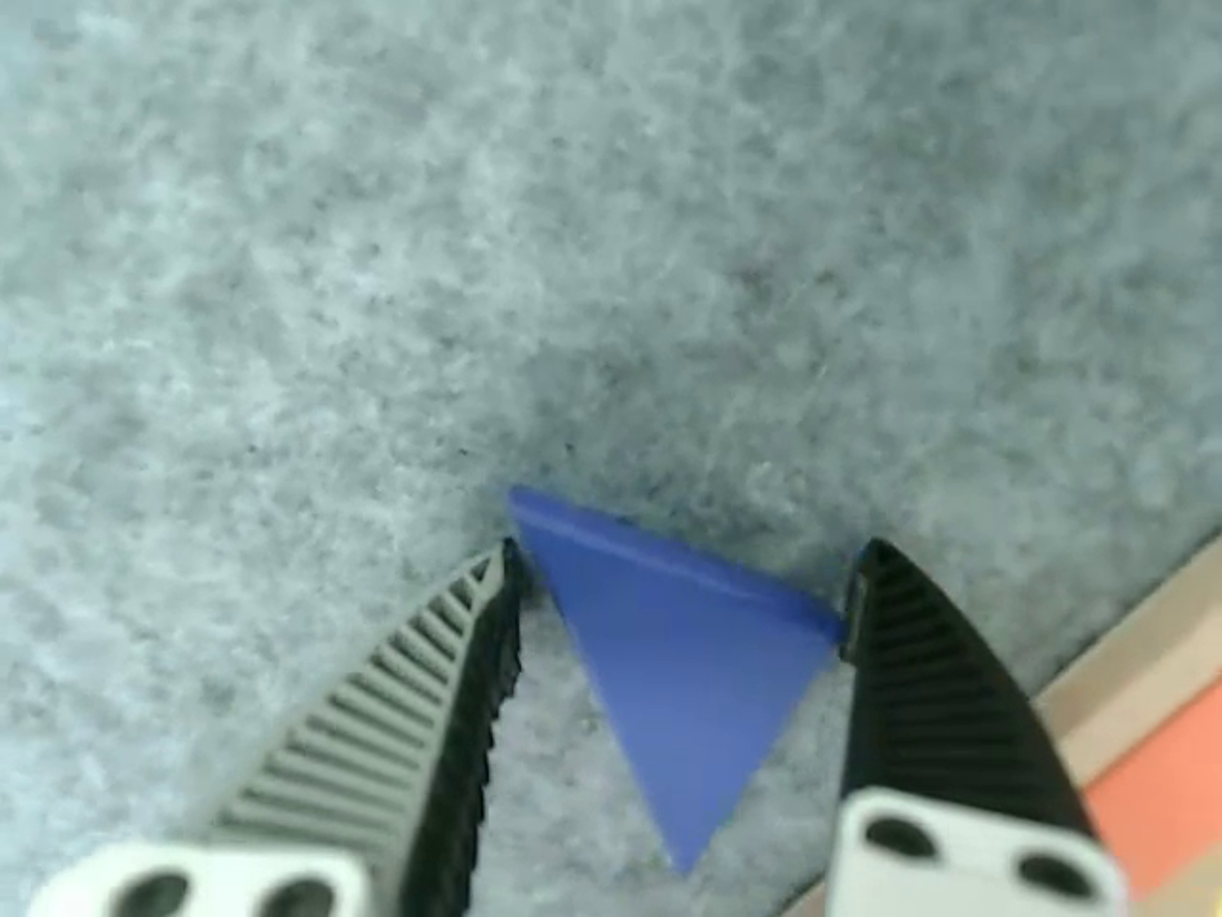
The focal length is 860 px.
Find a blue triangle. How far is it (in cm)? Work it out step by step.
Position in the image: (688, 669)
Edge pixels: (594, 682), (790, 587)
Size in the image = √((790 - 594)² + (682 - 587)²) = 218 px
Physical size ≈ 2.9 cm
Distance from the camera = focal length · physical size / size in the image = 860 · 2.9 / 218 = 11.4 cm
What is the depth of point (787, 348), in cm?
10.1
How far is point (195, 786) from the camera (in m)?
0.122
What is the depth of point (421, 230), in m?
0.095
